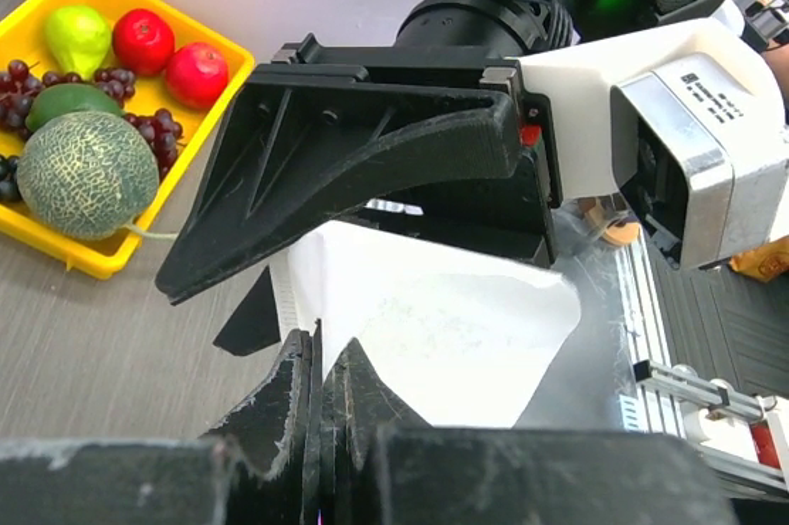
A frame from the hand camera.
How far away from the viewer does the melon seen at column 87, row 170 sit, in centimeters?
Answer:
46.8 cm.
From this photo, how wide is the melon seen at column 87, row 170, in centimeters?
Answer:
10.7 cm.
